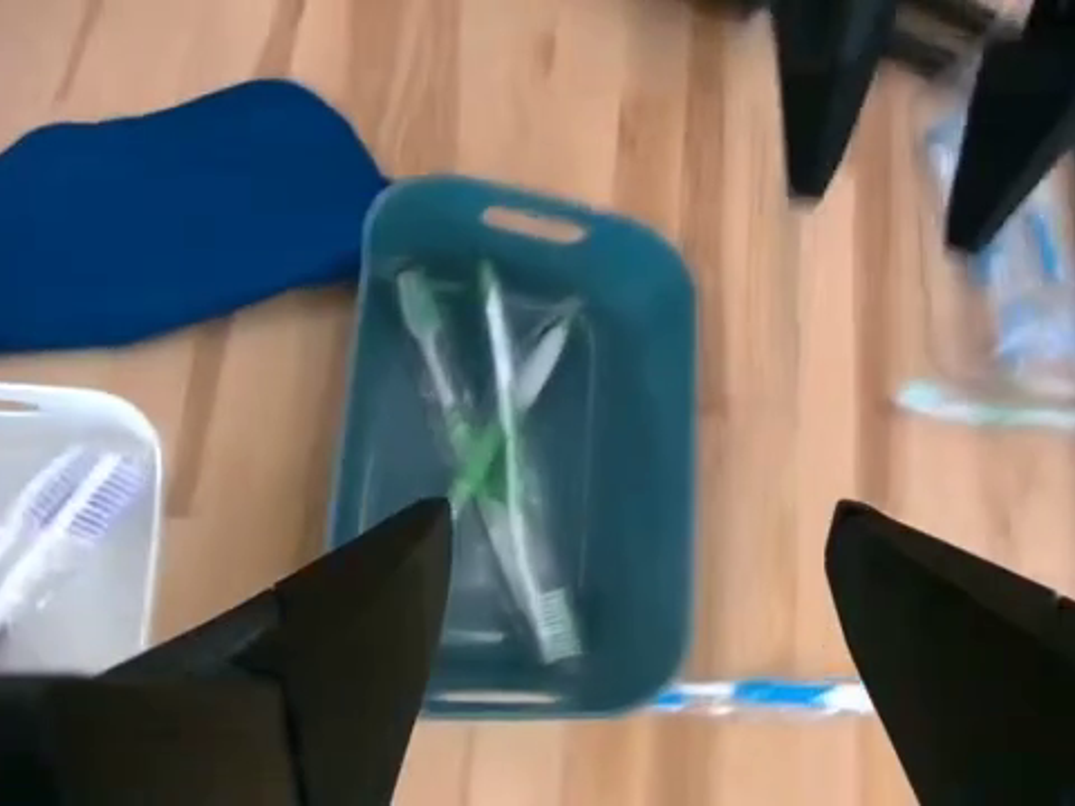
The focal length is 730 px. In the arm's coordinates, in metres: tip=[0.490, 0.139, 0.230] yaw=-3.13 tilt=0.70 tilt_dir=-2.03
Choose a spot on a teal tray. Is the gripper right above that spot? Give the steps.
Teal tray: pixel (641, 448)
Spot straight below the gripper: (406, 572)
Gap right in the image ≈ 0.100 m
Gap up in the image ≈ 0.057 m
Image right, in the arm's axes = (cos(yaw), sin(yaw)) = (cos(-3.13), sin(-3.13)) = (-1.000, -0.012)
Image up, in the arm's axes = (-sin(yaw), cos(yaw)) = (0.012, -1.000)
Move = gap right · image right + gap up · image up = 0.100 · (-1.000, -0.012) + 0.057 · (0.012, -1.000) = (-0.099, -0.058) m
Goal = tip + move = (0.490, 0.139) + (-0.099, -0.058) = (0.391, 0.081) m
Length of the move = √((-0.099)² + (-0.058)²) = 0.115 m
Lined up (within 0.02 m)? 0.115 ≥ 0.02, so no
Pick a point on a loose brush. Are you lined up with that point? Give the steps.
Loose brush: pixel (753, 697)
Spot straight below the gripper: (406, 572)
Gap right in the image ≈ 0.183 m
Gap up in the image ≈ -0.062 m
Image right, in the arm's axes = (cos(yaw), sin(yaw)) = (cos(-3.13), sin(-3.13)) = (-1.000, -0.012)
Image up, in the arm's axes = (-sin(yaw), cos(yaw)) = (0.012, -1.000)
Move = gap right · image right + gap up · image up = 0.183 · (-1.000, -0.012) + (-0.062) · (0.012, -1.000) = (-0.184, 0.060) m
Goal = tip + move = (0.490, 0.139) + (-0.184, 0.060) = (0.306, 0.199) m
Length of the move = √((-0.184)² + 0.060²) = 0.194 m
Lined up (within 0.02 m)? 0.194 ≥ 0.02, so no
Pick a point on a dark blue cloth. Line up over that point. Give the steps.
Dark blue cloth: pixel (126, 213)
Spot straight below the gripper: (406, 572)
Gap right in the image ≈ -0.126 m
Gap up in the image ≈ 0.144 m
Image right, in the arm's axes = (cos(yaw), sin(yaw)) = (cos(-3.13), sin(-3.13)) = (-1.000, -0.012)
Image up, in the arm's axes = (-sin(yaw), cos(yaw)) = (0.012, -1.000)
Move = gap right · image right + gap up · image up = -0.126 · (-1.000, -0.012) + 0.144 · (0.012, -1.000) = (0.128, -0.142) m
Goal = tip + move = (0.490, 0.139) + (0.128, -0.142) = (0.618, -0.003) m
Length of the move = √(0.128² + (-0.142)²) = 0.191 m
Lined up already (within 0.02 m)? 0.191 ≥ 0.02, so no
